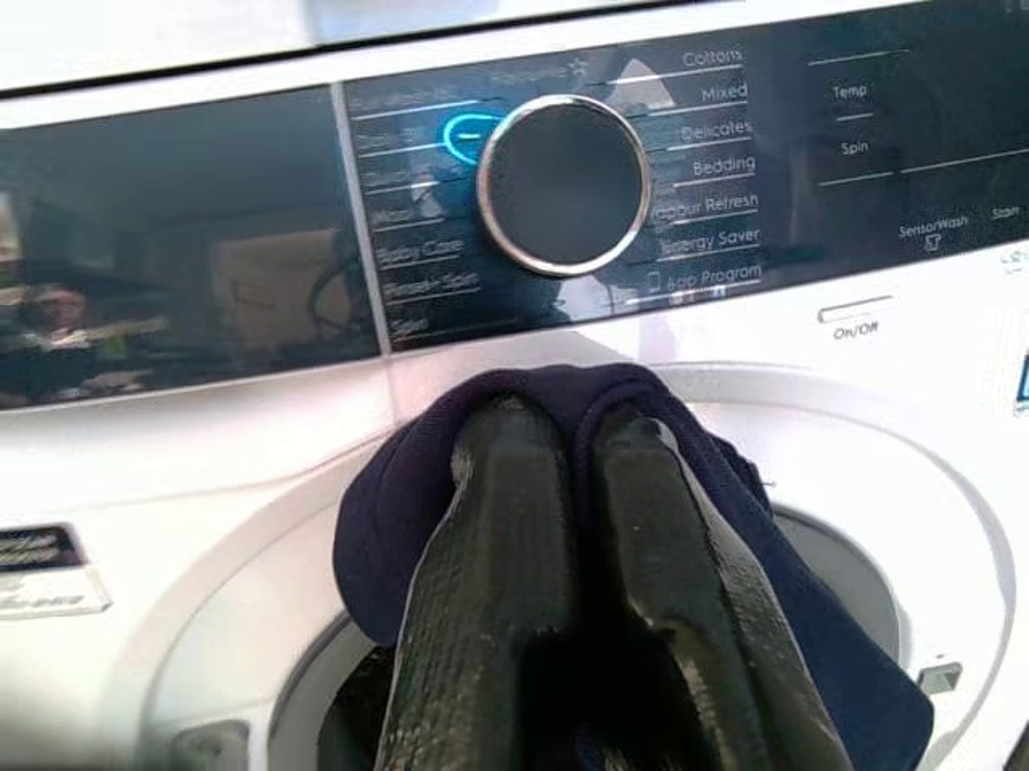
From the camera, how far is the dial near (563, 183) (cm)? Leave out the unit.
Answer:
20.4
Quick one: is the dial near (563, 183) under 3 cm wide? Yes or no?
Answer:
No
